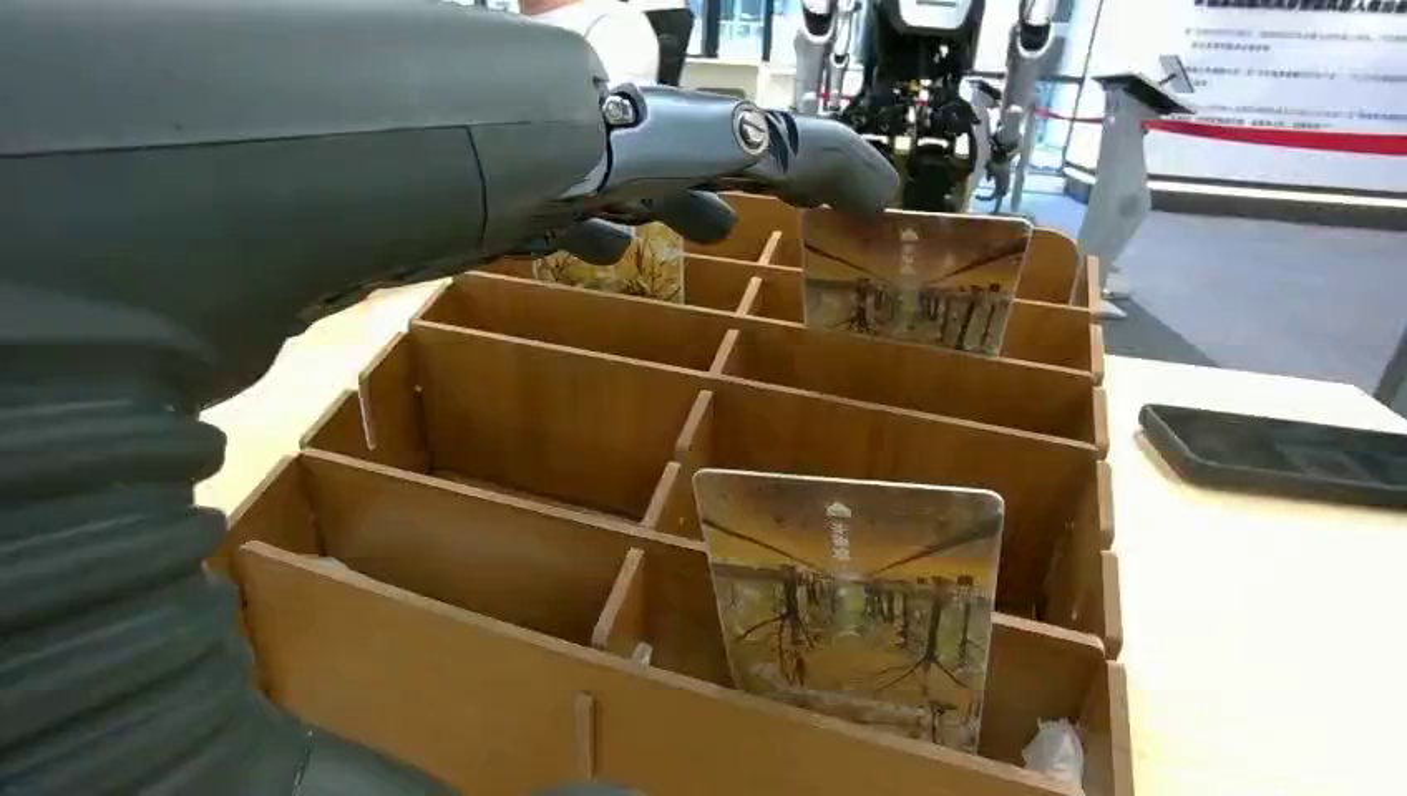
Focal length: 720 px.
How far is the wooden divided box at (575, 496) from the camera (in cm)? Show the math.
True size ~ 19.9 cm
Endpoints: (251, 496), (1109, 496)
Size in the image = 1109 - 251 = 858 px
Distance from the camera = focal length * true size / size in the image = 720 * 19.9 / 858 = 16.7 cm
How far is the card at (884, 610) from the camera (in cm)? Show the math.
True size ~ 5.1 cm
Endpoints: (715, 592), (990, 622)
Size in the image = sqrt((990 - 715)**2 + (622 - 592)**2) = 277 px
Distance from the camera = focal length * true size / size in the image = 720 * 5.1 / 277 = 13.3 cm
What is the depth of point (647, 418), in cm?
19.7
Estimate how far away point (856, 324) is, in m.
0.193
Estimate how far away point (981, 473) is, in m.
0.174
